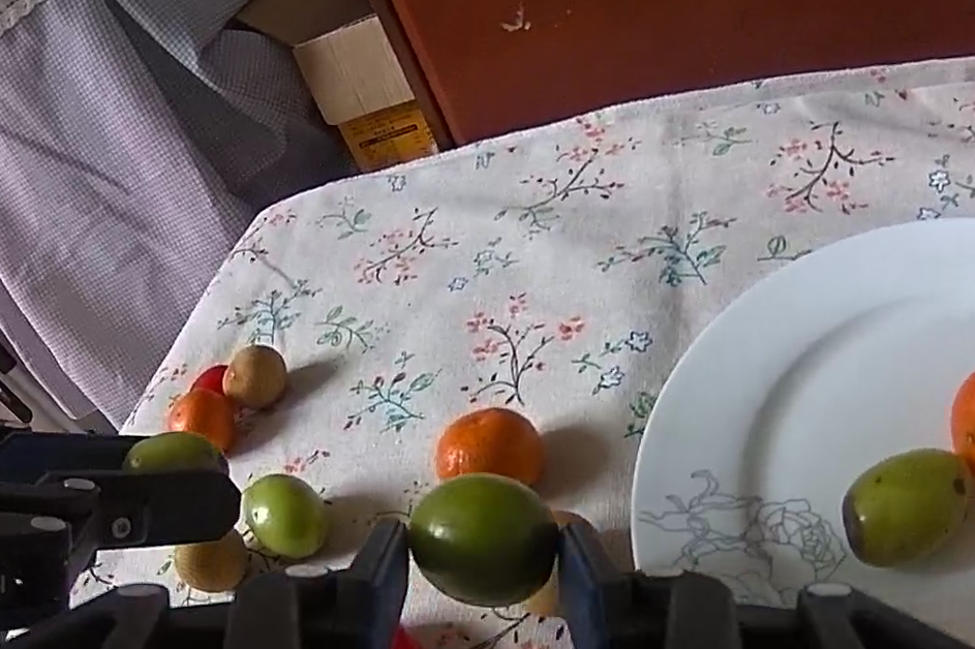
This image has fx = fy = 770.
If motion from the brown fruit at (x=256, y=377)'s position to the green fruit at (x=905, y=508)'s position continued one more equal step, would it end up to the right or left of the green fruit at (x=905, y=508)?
Right.
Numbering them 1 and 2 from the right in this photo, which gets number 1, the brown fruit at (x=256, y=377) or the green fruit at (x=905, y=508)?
The green fruit.
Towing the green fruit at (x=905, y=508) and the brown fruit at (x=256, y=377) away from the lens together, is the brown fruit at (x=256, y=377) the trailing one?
No.
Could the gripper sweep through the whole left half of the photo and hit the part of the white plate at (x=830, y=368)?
No.
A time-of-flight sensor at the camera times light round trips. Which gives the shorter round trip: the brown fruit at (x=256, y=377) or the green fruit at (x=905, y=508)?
The green fruit.
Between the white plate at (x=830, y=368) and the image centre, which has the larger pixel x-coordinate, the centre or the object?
The object.
